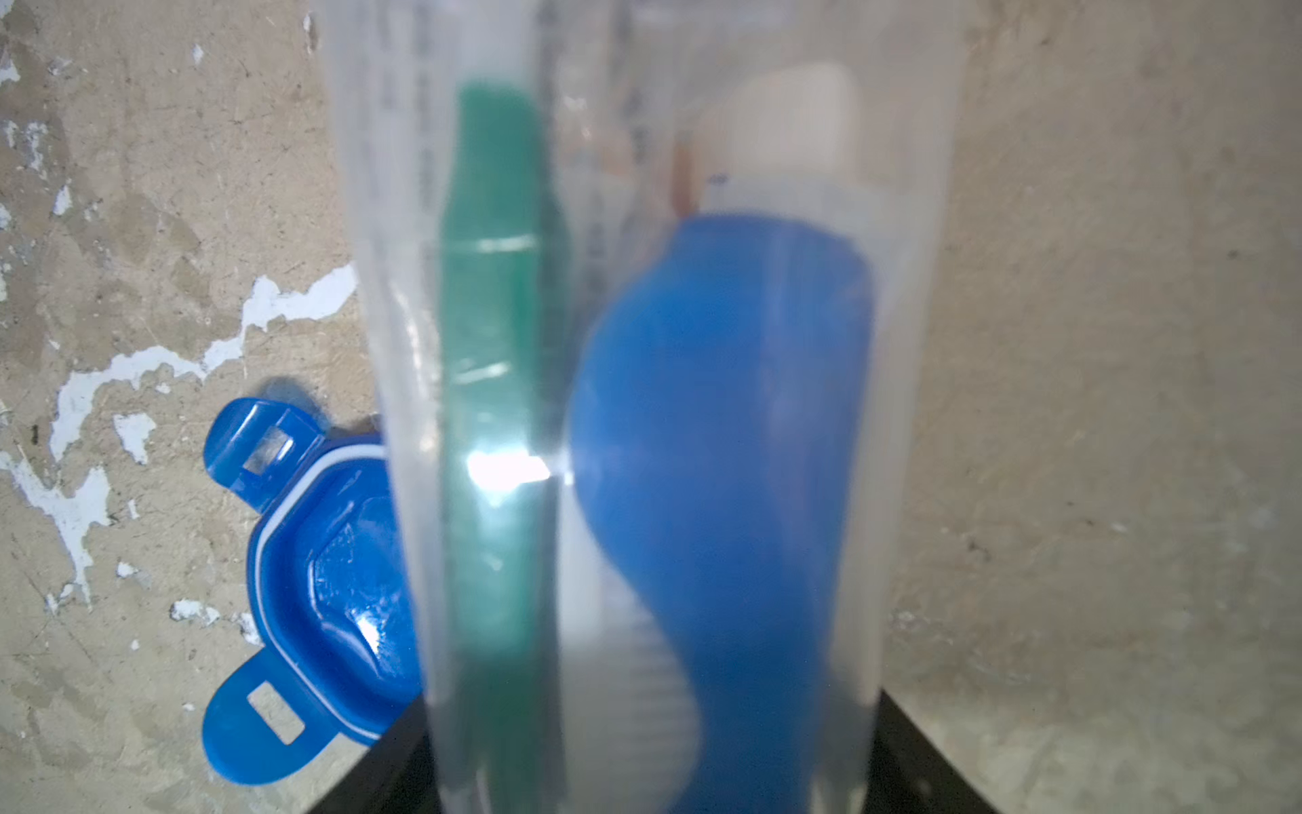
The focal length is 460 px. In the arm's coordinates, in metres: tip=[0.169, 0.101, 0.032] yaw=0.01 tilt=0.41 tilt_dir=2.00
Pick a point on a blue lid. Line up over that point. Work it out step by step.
Blue lid: pixel (327, 583)
Spot straight below the gripper: (669, 598)
Offset right in the picture ≈ -0.102 m
Offset up in the picture ≈ -0.004 m
Picture right, in the arm's axes = (cos(yaw), sin(yaw)) = (cos(0.01), sin(0.01)) = (1.000, 0.010)
Picture up, in the arm's axes = (-sin(yaw), cos(yaw)) = (-0.010, 1.000)
Move = offset right × picture right + offset up × picture up = -0.102 × (1.000, 0.010) + (-0.004) × (-0.010, 1.000) = (-0.102, -0.005) m
New position = tip + move = (0.169, 0.101) + (-0.102, -0.005) = (0.067, 0.096) m
Distance to move = √((-0.102)² + (-0.005)²) = 0.102 m
Lined up to begin with (within 0.02 m)? 0.102 ≥ 0.02, so no
